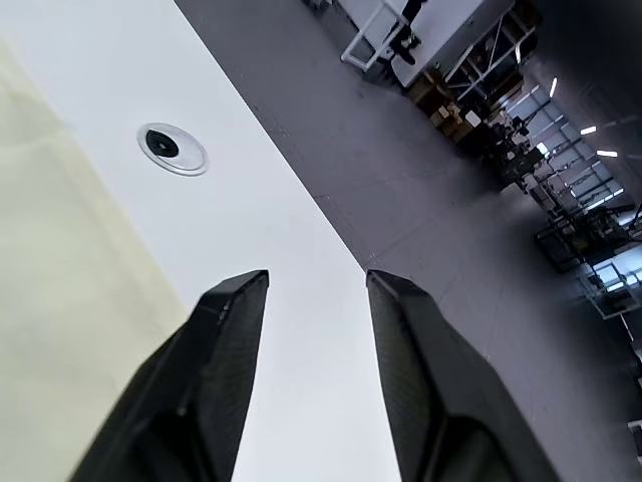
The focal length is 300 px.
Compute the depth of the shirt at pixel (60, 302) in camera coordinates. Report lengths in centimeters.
approximately 16.7 centimeters

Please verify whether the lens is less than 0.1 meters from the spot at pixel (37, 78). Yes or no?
no

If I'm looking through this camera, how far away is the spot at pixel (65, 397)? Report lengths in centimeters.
approximately 14.9 centimeters

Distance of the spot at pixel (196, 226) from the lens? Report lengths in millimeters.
approximately 249 millimeters

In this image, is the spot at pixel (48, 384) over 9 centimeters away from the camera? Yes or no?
yes

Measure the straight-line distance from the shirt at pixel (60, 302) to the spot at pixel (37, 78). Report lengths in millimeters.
approximately 187 millimeters

